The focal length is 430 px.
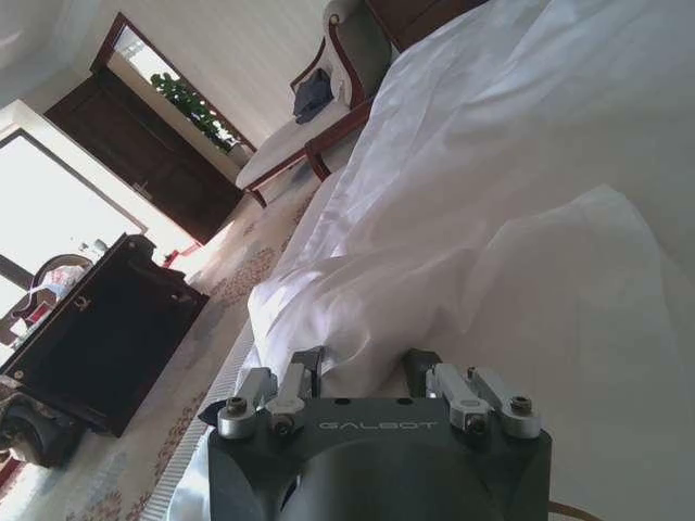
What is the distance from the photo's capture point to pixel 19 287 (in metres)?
3.957

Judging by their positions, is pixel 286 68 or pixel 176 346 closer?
pixel 176 346

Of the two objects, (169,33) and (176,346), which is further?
(169,33)

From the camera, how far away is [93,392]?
2.866 m

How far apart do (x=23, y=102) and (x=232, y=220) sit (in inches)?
86.81

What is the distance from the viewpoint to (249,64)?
382.5cm

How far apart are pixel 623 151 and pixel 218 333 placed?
9.025 feet

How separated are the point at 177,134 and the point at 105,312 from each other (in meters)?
2.636

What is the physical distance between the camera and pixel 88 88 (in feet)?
14.190

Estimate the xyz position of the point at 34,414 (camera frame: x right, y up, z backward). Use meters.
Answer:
(-2.366, -1.159, -3.232)

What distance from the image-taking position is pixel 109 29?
4014 mm

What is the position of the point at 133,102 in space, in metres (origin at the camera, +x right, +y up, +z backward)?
(-2.282, 1.756, -4.600)

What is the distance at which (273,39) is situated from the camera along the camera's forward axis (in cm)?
358.2

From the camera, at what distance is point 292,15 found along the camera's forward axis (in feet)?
11.109

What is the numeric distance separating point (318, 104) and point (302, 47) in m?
0.684

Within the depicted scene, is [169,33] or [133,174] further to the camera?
[133,174]

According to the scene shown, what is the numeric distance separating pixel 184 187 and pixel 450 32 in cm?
415.6

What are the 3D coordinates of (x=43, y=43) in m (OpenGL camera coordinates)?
(-2.947, 2.171, -4.165)

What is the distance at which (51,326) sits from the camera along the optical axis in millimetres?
2758

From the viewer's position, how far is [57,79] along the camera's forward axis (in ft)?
14.183

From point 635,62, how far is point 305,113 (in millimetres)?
3215

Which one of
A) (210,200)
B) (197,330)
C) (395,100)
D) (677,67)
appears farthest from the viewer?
(210,200)

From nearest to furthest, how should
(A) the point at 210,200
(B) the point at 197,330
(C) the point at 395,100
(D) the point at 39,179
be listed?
(C) the point at 395,100 → (B) the point at 197,330 → (D) the point at 39,179 → (A) the point at 210,200
